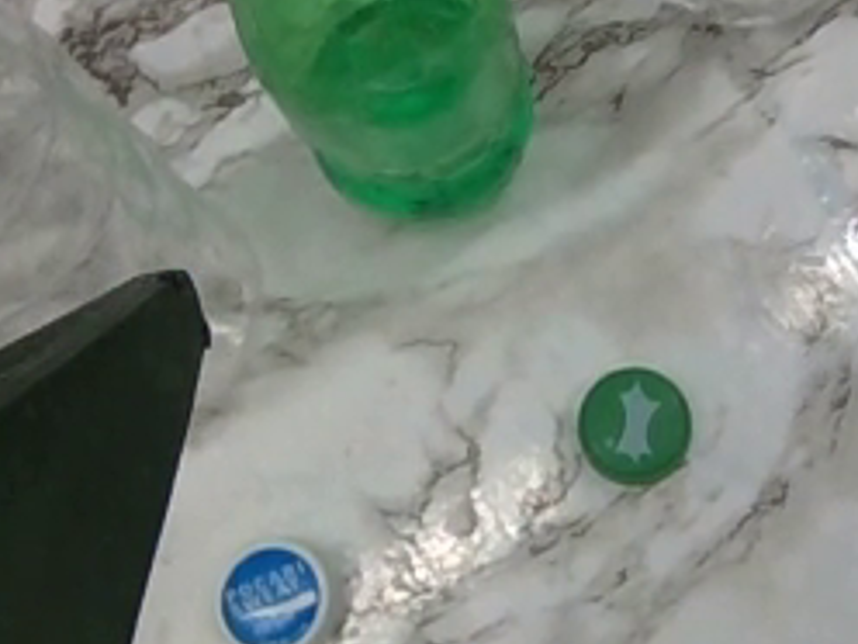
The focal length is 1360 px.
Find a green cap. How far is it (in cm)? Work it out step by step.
Location: (634, 424)
Endpoints: (634, 368), (634, 486)
Size in pixels = 486 - 368 = 118 px
True size ~ 3.0 cm
Depth = focal length * true size / size in pixels = 1360 * 3.0 / 118 = 34.6 cm
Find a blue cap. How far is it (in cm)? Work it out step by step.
Location: (281, 604)
Endpoints: (219, 600), (333, 600)
Size in pixels = 333 - 219 = 114 px
True size ~ 2.8 cm
Depth = focal length * true size / size in pixels = 1360 * 2.8 / 114 = 33.4 cm
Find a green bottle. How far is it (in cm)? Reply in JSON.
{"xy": [371, 15], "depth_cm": 26.5}
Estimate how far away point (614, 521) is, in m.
0.35
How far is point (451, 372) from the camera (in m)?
0.37
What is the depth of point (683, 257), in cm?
37.6
